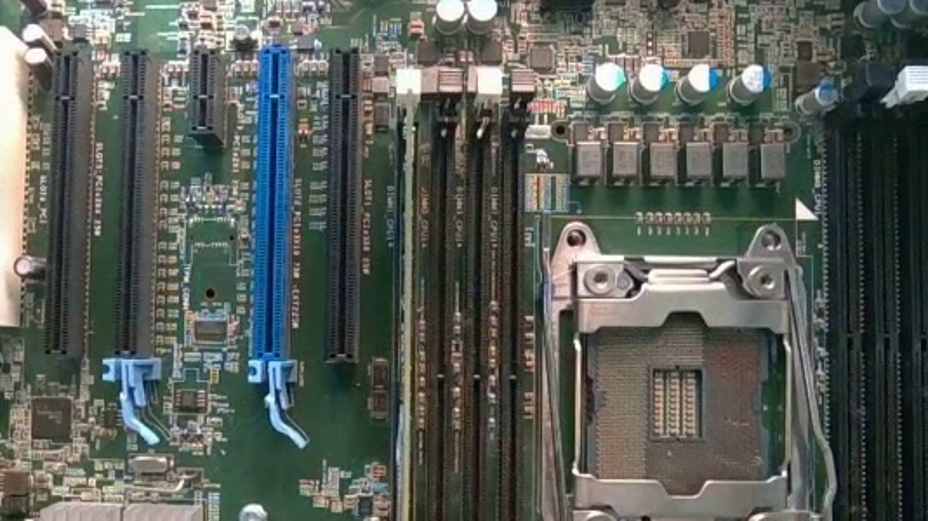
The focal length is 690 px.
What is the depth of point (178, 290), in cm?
20.3
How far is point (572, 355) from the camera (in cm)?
19.5
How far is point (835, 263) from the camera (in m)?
0.195
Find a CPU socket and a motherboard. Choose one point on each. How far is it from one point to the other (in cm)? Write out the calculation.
CPU socket: pixel (683, 440), depth ≈ 19.3 cm
Motherboard: pixel (351, 257), depth ≈ 19.4 cm
Gap across the image ≈ 10.7 cm
Depth gap = 19.4 − 19.3 = 0.1 cm
Straight-line distance = √(gap across the image² + depth gap²) = √(10.7² + 0.1²) = 10.7 cm
